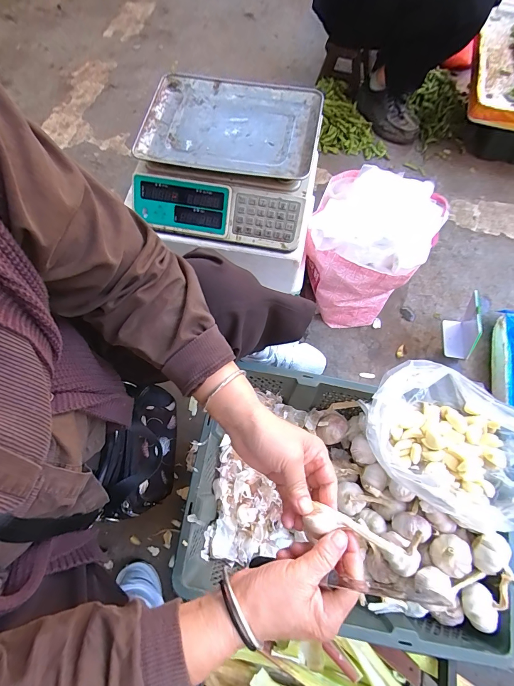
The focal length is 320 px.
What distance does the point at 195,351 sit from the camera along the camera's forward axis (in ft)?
1.06

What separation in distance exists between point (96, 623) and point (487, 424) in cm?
58.1

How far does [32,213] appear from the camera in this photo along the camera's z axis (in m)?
0.21

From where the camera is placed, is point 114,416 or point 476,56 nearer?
point 114,416

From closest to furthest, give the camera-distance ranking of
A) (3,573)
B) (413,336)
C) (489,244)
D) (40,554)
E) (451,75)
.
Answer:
1. (3,573)
2. (40,554)
3. (413,336)
4. (489,244)
5. (451,75)

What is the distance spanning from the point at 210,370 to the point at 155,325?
7.1cm

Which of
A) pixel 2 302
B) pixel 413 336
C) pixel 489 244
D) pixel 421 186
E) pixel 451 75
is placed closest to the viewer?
pixel 2 302

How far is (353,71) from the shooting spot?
123.4cm

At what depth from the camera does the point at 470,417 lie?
1.690ft

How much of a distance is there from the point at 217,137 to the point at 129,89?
3.026ft

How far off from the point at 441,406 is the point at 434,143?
1133 mm

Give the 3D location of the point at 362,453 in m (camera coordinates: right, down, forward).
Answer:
(0.179, 0.193, 0.547)

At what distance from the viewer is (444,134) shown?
4.067 feet

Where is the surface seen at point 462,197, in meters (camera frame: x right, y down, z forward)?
(0.691, -0.480, 1.151)

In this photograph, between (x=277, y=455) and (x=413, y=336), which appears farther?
(x=413, y=336)

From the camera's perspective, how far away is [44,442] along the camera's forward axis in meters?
0.22

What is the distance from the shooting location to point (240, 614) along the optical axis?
0.769 ft

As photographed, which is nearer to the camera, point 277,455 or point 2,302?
point 2,302

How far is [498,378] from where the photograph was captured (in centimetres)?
80.2

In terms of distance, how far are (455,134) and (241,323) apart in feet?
4.41

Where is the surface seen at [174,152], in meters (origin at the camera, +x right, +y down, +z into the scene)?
(-0.158, -0.353, 0.635)

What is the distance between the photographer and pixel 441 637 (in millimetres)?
424

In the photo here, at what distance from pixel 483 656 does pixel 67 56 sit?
6.876ft
